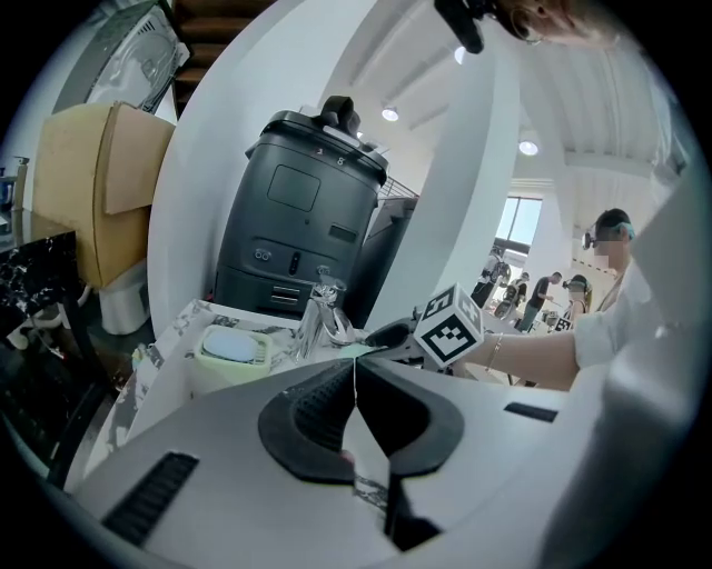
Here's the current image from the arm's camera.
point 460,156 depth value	42cm
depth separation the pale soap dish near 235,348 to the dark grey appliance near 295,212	31cm
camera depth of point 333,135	43cm
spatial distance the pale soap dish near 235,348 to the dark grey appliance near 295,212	46cm
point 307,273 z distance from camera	62cm
